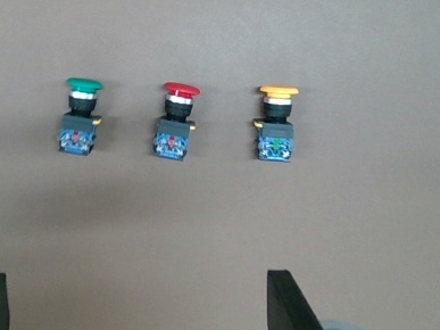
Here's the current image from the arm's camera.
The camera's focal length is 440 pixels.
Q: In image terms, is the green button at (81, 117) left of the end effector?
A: yes
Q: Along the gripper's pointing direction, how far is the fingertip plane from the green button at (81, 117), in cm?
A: approx. 30.1 cm
